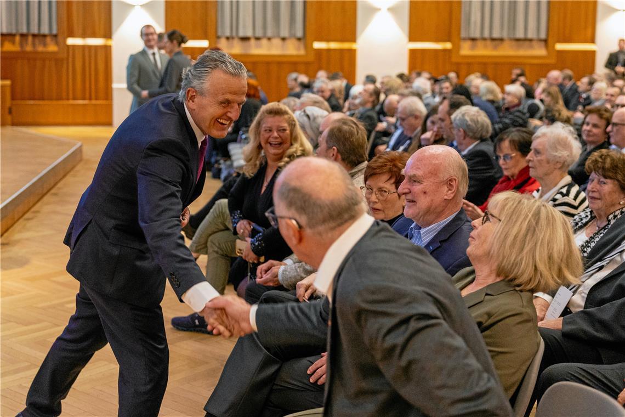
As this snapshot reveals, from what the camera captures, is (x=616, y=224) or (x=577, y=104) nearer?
(x=616, y=224)

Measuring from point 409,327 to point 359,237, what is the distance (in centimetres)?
22

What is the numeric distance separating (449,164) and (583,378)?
0.90 meters

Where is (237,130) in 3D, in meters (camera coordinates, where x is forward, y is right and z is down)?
(8.81, -0.91, -0.94)

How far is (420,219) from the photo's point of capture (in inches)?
110

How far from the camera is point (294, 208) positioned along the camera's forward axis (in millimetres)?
1499

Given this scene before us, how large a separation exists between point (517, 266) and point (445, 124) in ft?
11.8

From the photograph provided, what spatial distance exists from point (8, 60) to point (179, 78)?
7.88m

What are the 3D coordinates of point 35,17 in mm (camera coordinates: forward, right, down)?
(14828, -5615, -3878)

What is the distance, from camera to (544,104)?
9.51 m

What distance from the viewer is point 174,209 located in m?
2.26

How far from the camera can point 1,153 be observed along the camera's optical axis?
9.33 metres

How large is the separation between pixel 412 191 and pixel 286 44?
538 inches

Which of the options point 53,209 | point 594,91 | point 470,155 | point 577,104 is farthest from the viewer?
point 577,104

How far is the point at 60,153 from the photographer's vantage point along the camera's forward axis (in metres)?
9.55

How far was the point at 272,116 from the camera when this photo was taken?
4.11 m

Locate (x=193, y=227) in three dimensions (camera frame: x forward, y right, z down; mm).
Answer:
(4844, -787, 125)

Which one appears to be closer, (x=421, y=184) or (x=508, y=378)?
(x=508, y=378)

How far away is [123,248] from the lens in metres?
2.40

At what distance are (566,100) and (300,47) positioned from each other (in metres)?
6.17

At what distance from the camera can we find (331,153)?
146 inches

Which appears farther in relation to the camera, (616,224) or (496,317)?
(616,224)

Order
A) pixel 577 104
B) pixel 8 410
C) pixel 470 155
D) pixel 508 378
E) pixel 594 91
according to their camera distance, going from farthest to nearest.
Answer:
pixel 577 104 > pixel 594 91 > pixel 470 155 > pixel 8 410 > pixel 508 378
